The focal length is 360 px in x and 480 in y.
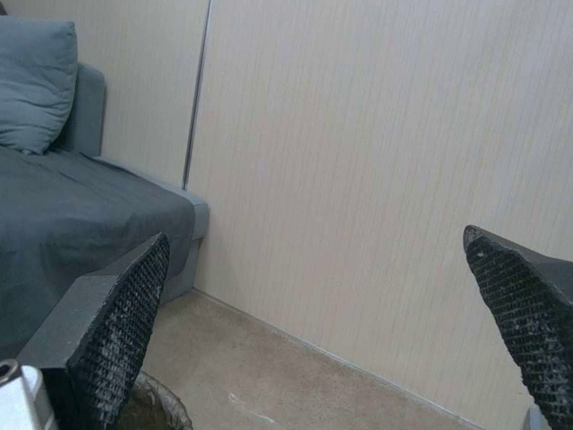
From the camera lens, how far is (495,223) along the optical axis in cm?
102.1

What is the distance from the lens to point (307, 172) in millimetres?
1212

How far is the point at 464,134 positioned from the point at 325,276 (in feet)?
1.764

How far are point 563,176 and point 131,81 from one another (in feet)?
4.801

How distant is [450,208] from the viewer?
3.464 ft

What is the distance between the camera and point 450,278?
3.540 feet

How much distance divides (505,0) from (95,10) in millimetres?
1453

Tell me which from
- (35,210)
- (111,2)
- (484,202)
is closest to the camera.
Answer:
(35,210)

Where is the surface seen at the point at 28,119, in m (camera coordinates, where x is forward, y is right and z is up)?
(1.231, -0.881, 0.243)

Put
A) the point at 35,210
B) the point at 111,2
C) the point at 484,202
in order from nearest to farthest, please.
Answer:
1. the point at 35,210
2. the point at 484,202
3. the point at 111,2

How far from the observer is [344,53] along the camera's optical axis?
3.673 feet

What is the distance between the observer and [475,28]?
97.8cm

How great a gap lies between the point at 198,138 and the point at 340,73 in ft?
1.819

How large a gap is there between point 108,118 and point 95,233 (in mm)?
786

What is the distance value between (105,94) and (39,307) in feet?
3.178

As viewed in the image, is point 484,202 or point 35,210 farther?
point 484,202

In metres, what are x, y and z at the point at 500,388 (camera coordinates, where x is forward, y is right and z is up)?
(1.063, 0.650, -0.395)

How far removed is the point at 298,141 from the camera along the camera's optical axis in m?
1.212

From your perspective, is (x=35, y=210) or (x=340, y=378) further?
(x=340, y=378)

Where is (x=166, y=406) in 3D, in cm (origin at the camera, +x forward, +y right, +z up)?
(43.5, -14.9, -17.8)

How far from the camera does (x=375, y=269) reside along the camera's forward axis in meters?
1.162

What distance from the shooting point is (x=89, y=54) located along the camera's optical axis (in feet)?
4.908
